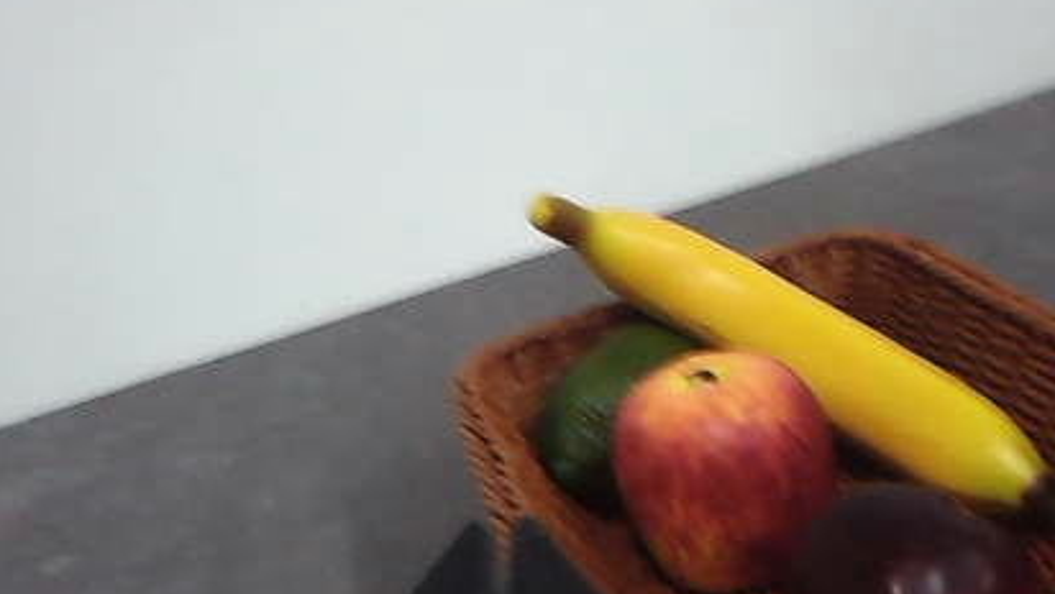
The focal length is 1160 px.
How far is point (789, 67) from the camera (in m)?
0.76
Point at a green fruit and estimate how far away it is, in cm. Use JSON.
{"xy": [577, 413], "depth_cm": 41.6}
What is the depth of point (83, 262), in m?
0.71
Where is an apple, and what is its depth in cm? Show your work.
Location: (720, 451)
Edges: (704, 352), (746, 587)
Apparent size = sqrt((746 - 704)^2 + (587 - 352)^2) = 239 px
Real size ≈ 7.4 cm
Depth = focal length * real size / apparent size = 1160 * 7.4 / 239 = 35.9 cm
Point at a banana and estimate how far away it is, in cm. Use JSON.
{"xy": [925, 421], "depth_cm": 37.2}
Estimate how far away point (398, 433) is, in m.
0.57
